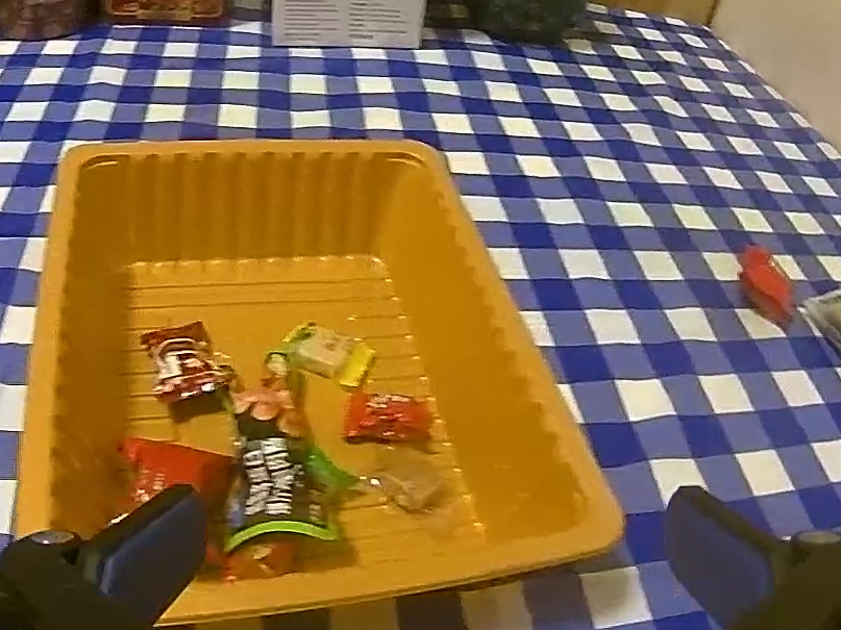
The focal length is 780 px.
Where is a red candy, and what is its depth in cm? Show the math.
Pixel: (373, 416)
Opposite edges: (345, 416), (431, 418)
Apparent size = sqrt((431 - 345)^2 + (418 - 416)^2) = 86 px
Real size: about 4.1 cm
Distance from the camera = focal length * real size / apparent size = 780 * 4.1 / 86 = 37.2 cm
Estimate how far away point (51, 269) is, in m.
0.317
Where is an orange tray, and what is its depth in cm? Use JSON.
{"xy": [240, 236], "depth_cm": 43.3}
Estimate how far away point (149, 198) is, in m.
0.404
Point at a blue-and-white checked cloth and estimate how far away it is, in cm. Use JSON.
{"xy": [616, 166], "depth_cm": 58.5}
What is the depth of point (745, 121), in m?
0.693
